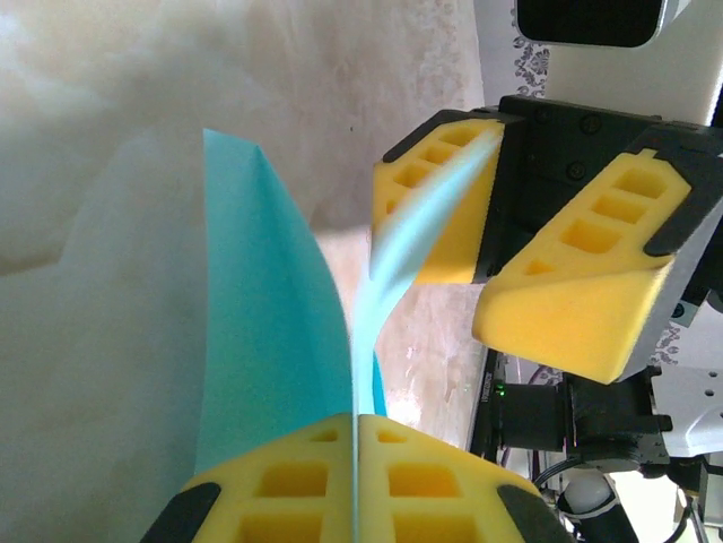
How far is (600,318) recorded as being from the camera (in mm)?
94

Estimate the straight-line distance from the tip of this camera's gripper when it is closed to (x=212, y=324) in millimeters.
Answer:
42

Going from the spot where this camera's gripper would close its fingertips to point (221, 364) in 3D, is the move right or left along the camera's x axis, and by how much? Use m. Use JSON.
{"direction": "left", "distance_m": 0.032}

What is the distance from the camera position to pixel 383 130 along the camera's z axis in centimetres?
21.5

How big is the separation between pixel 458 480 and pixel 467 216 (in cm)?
9.5

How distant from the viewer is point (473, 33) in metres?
0.492

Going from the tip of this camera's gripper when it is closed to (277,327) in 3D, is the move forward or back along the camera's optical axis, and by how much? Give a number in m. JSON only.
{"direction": "forward", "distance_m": 0.024}

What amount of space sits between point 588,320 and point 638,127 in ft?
0.238

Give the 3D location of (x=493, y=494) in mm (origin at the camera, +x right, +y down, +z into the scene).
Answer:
(19, 31, 62)

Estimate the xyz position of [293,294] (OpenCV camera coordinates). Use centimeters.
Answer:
(-1.7, 0.5, 12.1)

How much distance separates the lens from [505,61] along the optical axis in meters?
0.572

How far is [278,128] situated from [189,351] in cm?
7.1

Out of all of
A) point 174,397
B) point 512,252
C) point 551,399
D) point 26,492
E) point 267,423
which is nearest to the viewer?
point 26,492

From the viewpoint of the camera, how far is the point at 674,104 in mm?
134

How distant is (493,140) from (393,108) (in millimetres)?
105

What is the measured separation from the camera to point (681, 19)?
122mm

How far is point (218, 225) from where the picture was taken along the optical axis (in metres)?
0.105

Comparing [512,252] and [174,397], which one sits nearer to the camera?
[174,397]

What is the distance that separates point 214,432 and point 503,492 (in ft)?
0.219

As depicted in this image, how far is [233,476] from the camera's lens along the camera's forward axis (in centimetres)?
6.6

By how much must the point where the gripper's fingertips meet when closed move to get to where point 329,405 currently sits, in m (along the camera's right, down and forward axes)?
(-0.008, 0.003, 0.033)

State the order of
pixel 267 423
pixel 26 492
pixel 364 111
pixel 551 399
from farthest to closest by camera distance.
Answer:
pixel 551 399, pixel 364 111, pixel 267 423, pixel 26 492

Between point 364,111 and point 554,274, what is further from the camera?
point 364,111

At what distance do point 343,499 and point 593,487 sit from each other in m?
0.581

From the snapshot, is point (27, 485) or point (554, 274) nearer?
point (27, 485)

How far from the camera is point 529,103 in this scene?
15.0 cm

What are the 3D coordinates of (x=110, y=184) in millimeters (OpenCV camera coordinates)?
(-45, -17, 81)
